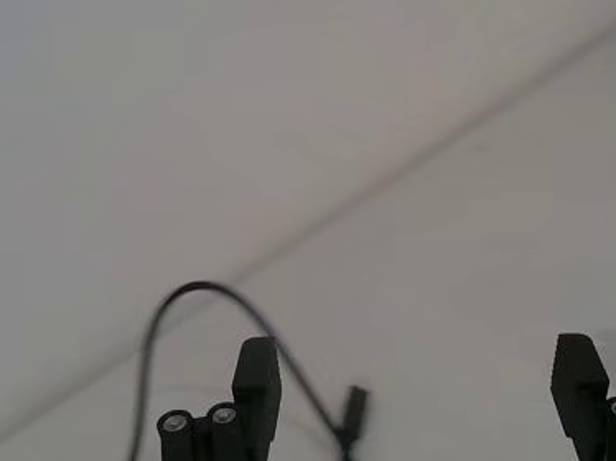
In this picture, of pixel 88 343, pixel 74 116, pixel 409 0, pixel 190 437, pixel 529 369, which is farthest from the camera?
pixel 409 0

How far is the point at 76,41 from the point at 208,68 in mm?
82

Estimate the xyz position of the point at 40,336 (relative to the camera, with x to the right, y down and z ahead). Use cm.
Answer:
(-17.5, 7.1, 45.0)

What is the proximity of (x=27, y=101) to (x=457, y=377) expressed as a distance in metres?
0.29

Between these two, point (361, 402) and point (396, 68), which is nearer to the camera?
point (361, 402)

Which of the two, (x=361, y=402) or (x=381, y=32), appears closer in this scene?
(x=361, y=402)

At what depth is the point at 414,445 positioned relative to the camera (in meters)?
0.32

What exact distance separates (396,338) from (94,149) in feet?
0.72

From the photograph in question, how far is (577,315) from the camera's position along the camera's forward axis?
0.35m

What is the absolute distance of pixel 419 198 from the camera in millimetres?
511

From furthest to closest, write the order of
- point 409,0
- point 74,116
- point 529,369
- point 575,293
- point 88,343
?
point 409,0
point 88,343
point 74,116
point 575,293
point 529,369

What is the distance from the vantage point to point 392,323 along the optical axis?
40.0 cm

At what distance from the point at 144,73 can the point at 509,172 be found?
0.27 m

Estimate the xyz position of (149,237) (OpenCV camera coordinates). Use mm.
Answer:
(-108, 6, 468)

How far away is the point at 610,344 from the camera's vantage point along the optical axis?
322 mm

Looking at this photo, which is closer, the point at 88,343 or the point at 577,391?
the point at 577,391

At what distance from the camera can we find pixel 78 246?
17.45 inches

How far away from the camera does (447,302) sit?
39.8cm

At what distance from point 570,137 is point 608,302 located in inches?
8.02

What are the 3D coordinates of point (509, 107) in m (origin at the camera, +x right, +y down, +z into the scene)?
(0.184, -0.112, 0.586)

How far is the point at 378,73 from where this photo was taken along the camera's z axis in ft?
1.72

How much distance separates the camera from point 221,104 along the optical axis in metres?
0.46

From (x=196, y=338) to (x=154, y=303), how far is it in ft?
0.16
